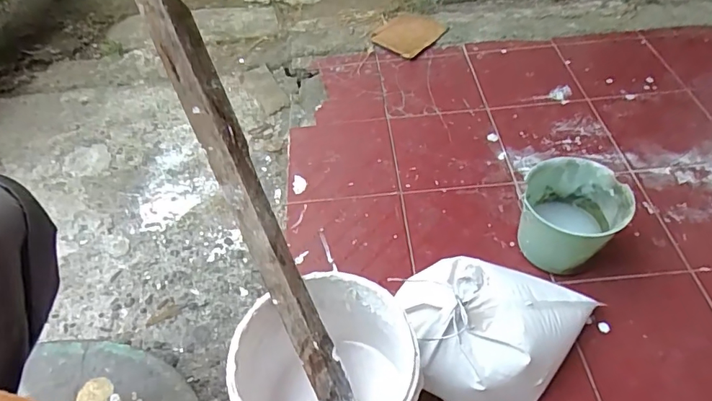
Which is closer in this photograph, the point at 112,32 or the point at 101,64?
the point at 101,64

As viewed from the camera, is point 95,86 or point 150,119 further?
point 95,86

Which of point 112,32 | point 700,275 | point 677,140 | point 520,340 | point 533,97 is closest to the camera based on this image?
point 520,340

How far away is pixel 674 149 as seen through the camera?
884 mm

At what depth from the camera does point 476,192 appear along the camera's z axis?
0.844m

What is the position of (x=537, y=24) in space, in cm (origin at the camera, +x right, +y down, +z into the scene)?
(46.3, -44.8, 121.9)

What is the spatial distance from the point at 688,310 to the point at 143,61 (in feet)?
4.318

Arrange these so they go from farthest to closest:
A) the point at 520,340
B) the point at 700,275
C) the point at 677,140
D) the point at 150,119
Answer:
the point at 150,119, the point at 677,140, the point at 700,275, the point at 520,340

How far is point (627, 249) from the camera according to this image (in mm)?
747

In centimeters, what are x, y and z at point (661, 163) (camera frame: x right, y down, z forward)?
(55.4, -6.7, 86.8)

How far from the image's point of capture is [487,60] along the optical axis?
1105mm

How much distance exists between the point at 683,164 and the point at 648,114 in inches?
5.84

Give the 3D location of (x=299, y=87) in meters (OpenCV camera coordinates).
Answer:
(-0.133, -0.265, 1.125)

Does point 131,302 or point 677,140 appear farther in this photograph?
point 677,140

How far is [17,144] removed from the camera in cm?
113.7

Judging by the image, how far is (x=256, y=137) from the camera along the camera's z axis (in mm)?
1026

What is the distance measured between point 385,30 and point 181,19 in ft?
2.755

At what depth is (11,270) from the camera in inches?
15.40

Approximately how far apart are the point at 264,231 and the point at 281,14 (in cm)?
107.1

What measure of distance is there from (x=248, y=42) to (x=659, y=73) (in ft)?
3.220

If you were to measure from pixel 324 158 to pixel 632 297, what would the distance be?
1.819 feet

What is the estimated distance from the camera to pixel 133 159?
1021 millimetres

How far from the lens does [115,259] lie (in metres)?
0.849
